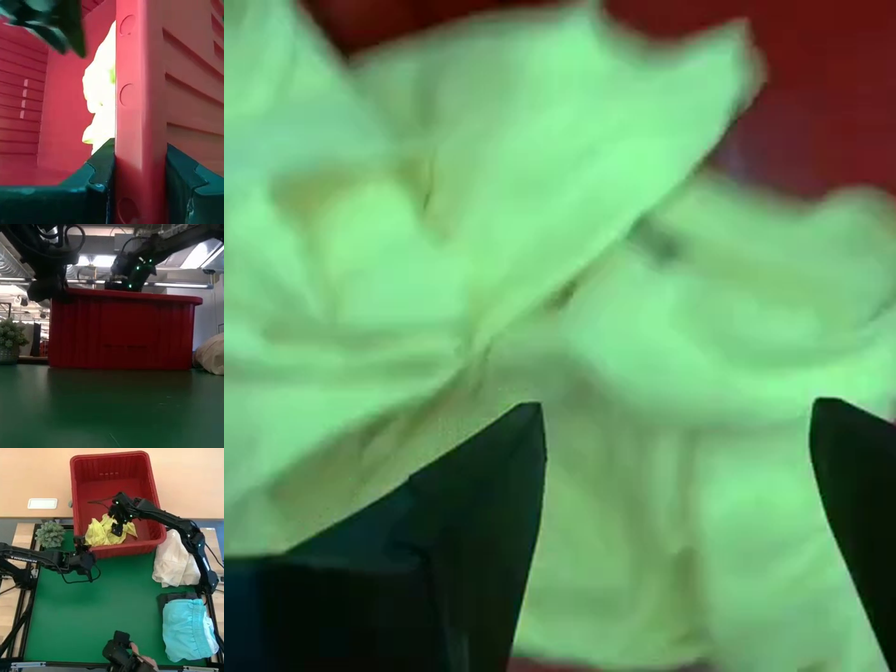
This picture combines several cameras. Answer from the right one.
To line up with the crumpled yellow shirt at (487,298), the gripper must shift left.
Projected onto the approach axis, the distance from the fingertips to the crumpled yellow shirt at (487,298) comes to 0.13 meters.
